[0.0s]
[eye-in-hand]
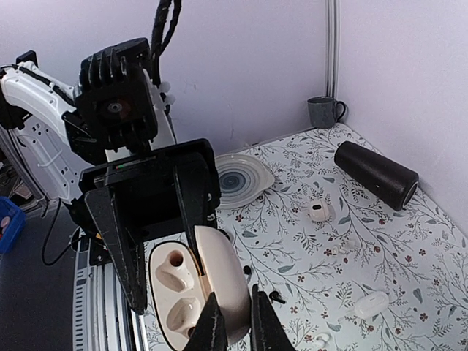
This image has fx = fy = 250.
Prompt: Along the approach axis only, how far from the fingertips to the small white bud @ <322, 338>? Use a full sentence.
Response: Along the tool axis, the small white bud @ <322, 338> sits beyond the tool tip by 0.121 m.

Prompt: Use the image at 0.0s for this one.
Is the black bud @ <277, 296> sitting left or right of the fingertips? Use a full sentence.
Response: Relative to my fingers, the black bud @ <277, 296> is on my right.

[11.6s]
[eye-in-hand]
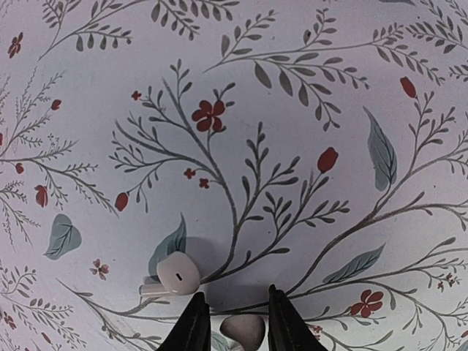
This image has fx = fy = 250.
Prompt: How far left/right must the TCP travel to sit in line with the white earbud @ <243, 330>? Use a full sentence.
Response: Compared with the fingertips, the white earbud @ <243, 330> sits off to the side by 0.002 m to the right.

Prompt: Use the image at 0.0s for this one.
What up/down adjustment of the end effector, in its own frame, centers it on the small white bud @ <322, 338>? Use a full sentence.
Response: Relative to where the jaws point in the wrist view, the small white bud @ <322, 338> is 0.297 m down.

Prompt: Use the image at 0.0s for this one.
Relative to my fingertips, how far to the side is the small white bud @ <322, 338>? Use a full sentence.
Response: The side offset from the fingertips to the small white bud @ <322, 338> works out to 0.143 m to the right.

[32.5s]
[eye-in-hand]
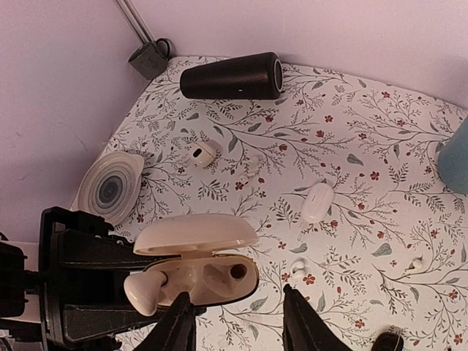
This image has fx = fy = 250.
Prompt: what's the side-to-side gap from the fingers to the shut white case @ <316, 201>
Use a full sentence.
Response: The left/right gap between the gripper fingers and the shut white case @ <316, 201> measures 0.124 m to the right.

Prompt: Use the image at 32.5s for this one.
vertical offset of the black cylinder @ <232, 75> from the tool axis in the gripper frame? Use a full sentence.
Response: On the wrist cam picture, the black cylinder @ <232, 75> is away from where the fingers aim, vertically, by 0.065 m up.

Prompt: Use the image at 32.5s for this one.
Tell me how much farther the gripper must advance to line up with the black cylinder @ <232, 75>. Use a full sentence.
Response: The approach depth from the fingertips to the black cylinder @ <232, 75> is about 0.437 m.

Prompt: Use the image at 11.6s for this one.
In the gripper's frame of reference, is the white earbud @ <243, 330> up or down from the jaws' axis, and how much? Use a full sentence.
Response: For the arm to point straight at the white earbud @ <243, 330>, its up/down shift in the gripper's own frame is 0.011 m down.

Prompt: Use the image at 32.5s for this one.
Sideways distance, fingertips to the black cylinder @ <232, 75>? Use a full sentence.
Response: The sideways correction needed to align the end effector with the black cylinder @ <232, 75> is 0.004 m to the left.

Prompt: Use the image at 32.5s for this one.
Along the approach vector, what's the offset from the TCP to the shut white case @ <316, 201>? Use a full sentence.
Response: The fingertips would draw even with the shut white case @ <316, 201> after a forward move of 0.247 m.

